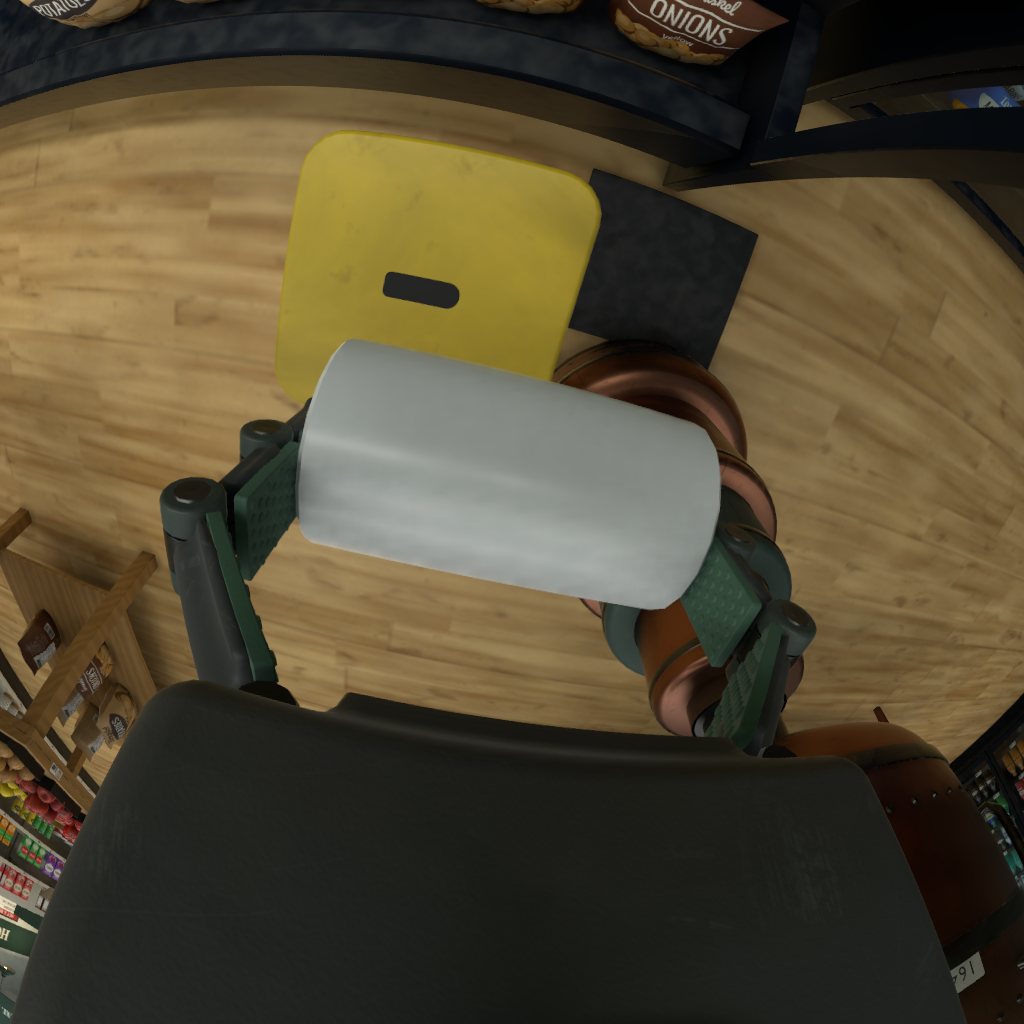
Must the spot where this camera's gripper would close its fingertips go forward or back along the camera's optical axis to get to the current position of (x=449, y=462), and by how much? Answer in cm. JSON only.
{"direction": "back", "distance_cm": 4.4}

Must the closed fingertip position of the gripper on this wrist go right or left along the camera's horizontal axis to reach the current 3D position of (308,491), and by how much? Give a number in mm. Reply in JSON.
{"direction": "left", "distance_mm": 52}

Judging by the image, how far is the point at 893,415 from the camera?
112.5 centimetres

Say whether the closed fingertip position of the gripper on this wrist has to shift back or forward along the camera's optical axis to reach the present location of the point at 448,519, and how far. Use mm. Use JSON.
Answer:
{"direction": "back", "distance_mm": 39}

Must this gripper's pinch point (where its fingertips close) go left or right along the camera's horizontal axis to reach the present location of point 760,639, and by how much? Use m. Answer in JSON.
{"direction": "right", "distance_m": 0.065}

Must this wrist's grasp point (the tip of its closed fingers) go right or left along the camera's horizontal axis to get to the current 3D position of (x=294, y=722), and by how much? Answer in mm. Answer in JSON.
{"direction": "left", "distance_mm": 18}

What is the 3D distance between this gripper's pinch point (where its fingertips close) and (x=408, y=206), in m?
0.33

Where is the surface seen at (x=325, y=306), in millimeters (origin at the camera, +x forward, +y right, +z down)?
(410, -173, -190)

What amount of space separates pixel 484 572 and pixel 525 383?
57 millimetres

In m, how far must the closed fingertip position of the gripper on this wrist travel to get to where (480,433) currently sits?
0.04

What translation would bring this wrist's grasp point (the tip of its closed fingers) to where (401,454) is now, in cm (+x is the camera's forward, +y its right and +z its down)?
(-4.5, -2.6, -0.3)

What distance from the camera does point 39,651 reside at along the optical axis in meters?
1.23

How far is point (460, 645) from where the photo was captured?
1591mm

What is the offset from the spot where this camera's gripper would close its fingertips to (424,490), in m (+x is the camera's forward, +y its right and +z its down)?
(-0.043, -0.020, 0.006)

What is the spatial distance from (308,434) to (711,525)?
0.12 metres

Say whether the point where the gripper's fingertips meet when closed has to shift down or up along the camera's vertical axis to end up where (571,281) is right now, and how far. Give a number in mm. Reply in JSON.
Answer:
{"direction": "up", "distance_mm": 191}

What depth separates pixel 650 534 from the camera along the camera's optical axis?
0.14 metres

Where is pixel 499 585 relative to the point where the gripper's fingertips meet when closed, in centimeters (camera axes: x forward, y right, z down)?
(127.6, -3.4, 22.7)

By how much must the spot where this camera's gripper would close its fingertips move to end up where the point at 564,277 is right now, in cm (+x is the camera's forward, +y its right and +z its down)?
(23.0, 4.8, -19.4)
